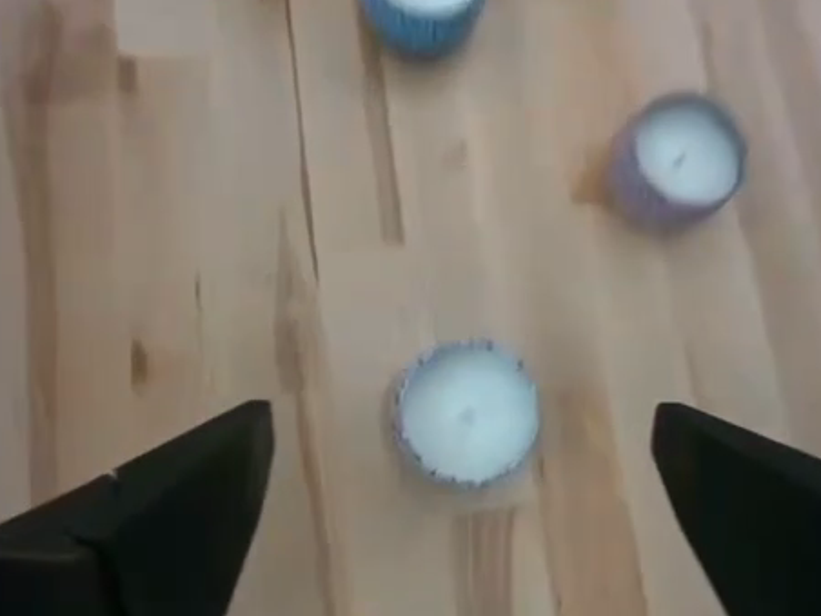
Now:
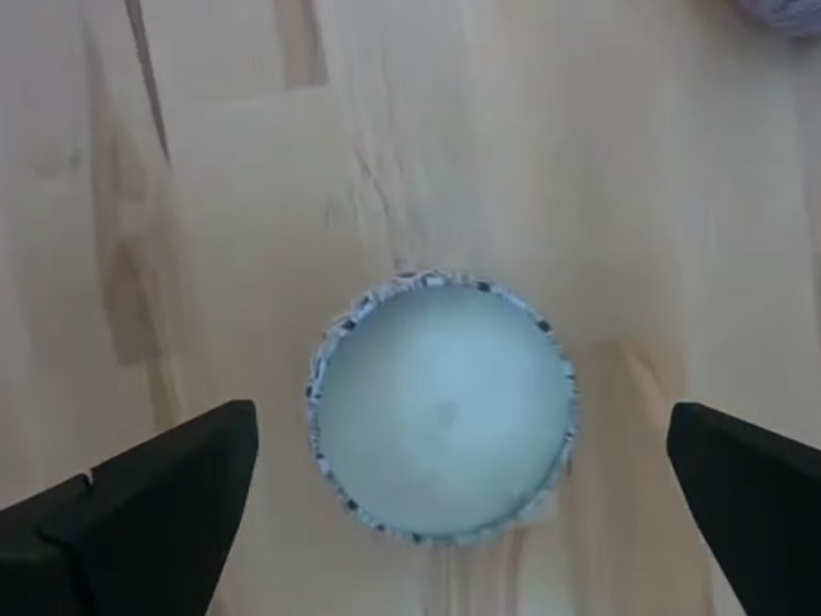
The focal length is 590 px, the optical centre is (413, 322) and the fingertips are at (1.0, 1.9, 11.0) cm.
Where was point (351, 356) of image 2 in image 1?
[417, 382]
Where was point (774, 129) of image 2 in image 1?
[654, 283]
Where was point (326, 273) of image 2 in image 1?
[398, 346]
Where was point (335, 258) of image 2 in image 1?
[404, 338]
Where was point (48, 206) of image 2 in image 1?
[251, 300]
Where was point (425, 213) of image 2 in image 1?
[456, 317]
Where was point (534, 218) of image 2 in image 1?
[519, 321]
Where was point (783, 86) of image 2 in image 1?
[656, 260]
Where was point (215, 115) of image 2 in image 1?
[344, 255]
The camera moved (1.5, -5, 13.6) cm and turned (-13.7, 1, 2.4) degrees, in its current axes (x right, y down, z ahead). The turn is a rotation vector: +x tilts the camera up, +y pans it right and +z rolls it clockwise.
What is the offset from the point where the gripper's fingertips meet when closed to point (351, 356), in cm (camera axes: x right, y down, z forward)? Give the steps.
Match in image 1: (417, 382)
Lens distortion: small
Corrected for the turn = (417, 382) rotated by (13.7, -1, -2.4) degrees = (406, 240)
Parallax in y = 240 - 356 = -116 px
Pixels from centre = 240 - 322 = -82 px
Depth = (focal length * move down - pixels from centre * move ahead) / parallax = (590 * (-5) - (-82) * 13.6) / (-116) = (-2950 - (-1115.2)) / (-116) = -1834.8 / (-116) = 15.8 cm
Right of the camera = (x - centre x) * depth / focal length = (351 - 413) * 15.8 / 590 = -1.7 cm
Down from the camera = (y - centre y) * depth / focal length = (356 - 322) * 15.8 / 590 = 0.9 cm
From the fingertips = (right, down, depth) - fingertips = (-1.7, 0.9, 15.8) - (1.0, 1.9, 11.0) = (-2.7, -1.0, 4.8) cm
Is that point where the fingertips would close? no
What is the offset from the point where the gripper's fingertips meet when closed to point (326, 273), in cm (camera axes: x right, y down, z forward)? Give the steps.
Match in image 1: (398, 346)
Lens distortion: small
Corrected for the turn = (398, 346) rotated by (13.7, -1, -2.4) degrees = (385, 204)
Parallax in y = 204 - 273 = -69 px
Pixels from centre = 204 - 322 = -118 px
Depth = (focal length * move down - pixels from centre * move ahead) / parallax = (590 * (-5) - (-118) * 13.6) / (-69) = (-2950 - (-1604.8)) / (-69) = -1345.2 / (-69) = 19.5 cm
Right of the camera = (x - centre x) * depth / focal length = (326 - 413) * 19.5 / 590 = -2.9 cm
Down from the camera = (y - centre y) * depth / focal length = (273 - 322) * 19.5 / 590 = -1.6 cm
From the fingertips = (right, down, depth) - fingertips = (-2.9, -1.6, 19.5) - (1.0, 1.9, 11.0) = (-3.9, -3.5, 8.5) cm
Is that point where the fingertips would close? no
